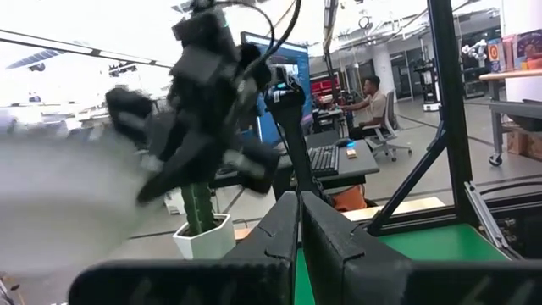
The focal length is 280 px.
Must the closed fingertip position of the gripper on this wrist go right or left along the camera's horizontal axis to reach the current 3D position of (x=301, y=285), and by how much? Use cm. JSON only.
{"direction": "right", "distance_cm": 5.2}

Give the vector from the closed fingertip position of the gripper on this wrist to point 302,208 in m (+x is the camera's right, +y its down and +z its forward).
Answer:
(0.000, -0.001, -0.018)

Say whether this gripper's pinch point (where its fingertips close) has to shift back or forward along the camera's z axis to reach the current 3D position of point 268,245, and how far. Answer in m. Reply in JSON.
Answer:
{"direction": "back", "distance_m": 0.045}

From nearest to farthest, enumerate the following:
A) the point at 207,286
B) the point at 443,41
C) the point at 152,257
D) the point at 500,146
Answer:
the point at 207,286
the point at 443,41
the point at 152,257
the point at 500,146

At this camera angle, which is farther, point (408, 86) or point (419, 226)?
point (408, 86)

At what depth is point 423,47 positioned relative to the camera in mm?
4748

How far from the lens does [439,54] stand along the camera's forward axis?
24.05 inches

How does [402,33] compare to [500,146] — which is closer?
[500,146]

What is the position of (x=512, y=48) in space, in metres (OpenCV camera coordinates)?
(2.618, -1.167, 2.972)

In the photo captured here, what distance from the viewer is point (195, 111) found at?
268 mm

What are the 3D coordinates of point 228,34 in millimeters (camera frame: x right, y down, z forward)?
(-50, -135, 305)

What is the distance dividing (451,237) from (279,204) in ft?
2.320

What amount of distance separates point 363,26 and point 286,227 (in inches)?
216.01

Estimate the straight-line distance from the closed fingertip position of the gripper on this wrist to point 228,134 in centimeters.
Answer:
18.6

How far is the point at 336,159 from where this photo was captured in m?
1.302

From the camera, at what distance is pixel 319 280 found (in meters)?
0.076

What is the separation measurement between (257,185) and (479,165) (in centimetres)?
386.9

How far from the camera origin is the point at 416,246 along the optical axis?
63.6cm

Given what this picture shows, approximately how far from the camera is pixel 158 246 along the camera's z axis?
10.116ft

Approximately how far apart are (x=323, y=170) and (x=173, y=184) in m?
0.965

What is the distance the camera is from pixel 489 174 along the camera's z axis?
295.5 centimetres

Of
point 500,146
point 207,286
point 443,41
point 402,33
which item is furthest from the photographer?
point 402,33

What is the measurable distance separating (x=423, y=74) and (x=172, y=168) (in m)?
5.567

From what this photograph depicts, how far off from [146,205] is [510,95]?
4.077 metres

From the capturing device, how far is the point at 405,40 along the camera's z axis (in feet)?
15.617

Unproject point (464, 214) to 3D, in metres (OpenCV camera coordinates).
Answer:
(0.476, 0.148, 0.676)

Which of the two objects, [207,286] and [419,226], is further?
[419,226]
